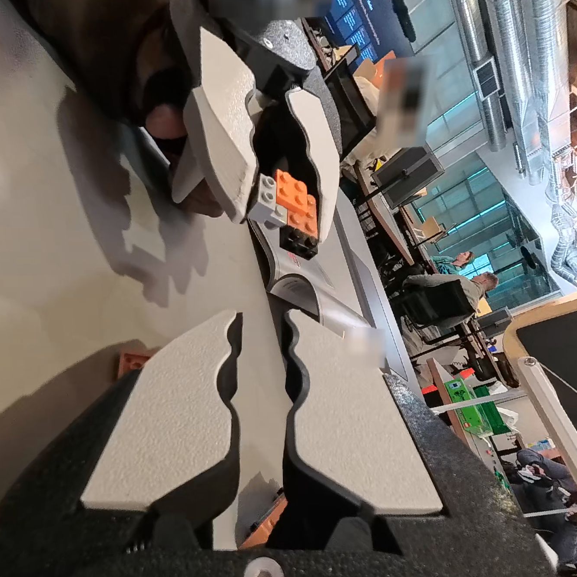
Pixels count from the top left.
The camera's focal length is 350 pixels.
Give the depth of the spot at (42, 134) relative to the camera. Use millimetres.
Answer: 191 millimetres
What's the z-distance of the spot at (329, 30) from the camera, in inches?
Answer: 202.1 inches
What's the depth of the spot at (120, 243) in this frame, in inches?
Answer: 7.8 inches
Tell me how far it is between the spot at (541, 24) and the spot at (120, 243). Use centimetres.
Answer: 618.4 centimetres
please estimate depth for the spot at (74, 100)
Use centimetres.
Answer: 22.9 centimetres
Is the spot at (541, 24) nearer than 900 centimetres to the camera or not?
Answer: yes
